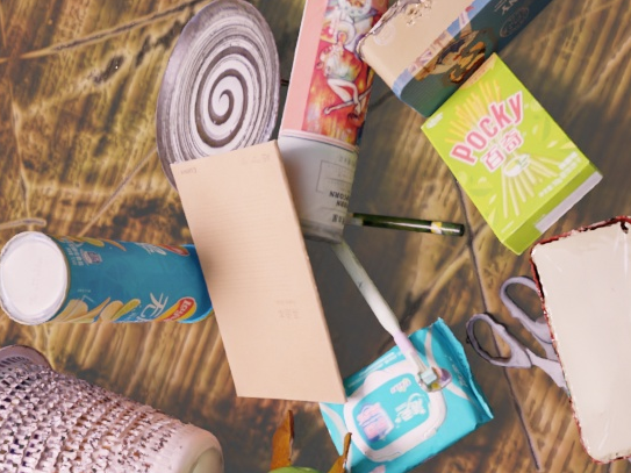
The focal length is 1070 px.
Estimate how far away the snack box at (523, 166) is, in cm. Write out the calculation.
Opposite edges: (452, 95), (560, 218)
Physical size: about 12.5 cm
Size in the image = sqrt((560 - 452)^2 + (218 - 95)^2) = 164 px
Depth = focal length * physical size / size in the image = 1070 * 12.5 / 164 = 81.6 cm
